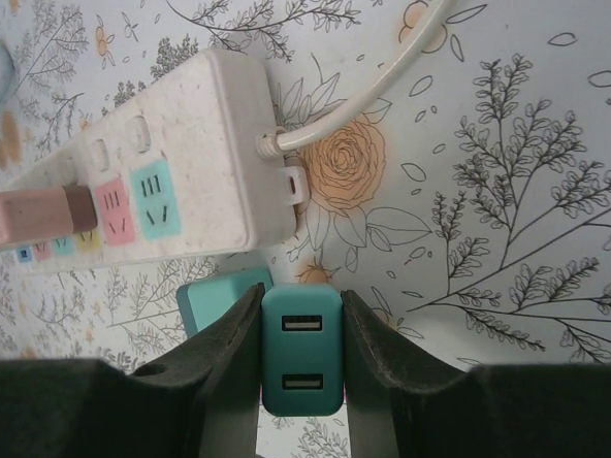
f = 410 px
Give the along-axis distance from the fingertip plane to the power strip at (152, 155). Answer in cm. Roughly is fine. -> 7 cm
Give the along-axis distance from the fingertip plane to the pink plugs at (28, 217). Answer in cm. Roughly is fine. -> 6 cm
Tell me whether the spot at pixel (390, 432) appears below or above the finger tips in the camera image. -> below
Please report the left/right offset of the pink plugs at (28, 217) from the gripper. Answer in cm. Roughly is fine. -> 14 cm to the left
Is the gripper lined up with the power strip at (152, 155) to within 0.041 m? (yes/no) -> no
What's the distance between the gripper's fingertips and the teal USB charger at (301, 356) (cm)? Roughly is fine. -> 3 cm
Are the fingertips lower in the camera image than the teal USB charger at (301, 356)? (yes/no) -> no
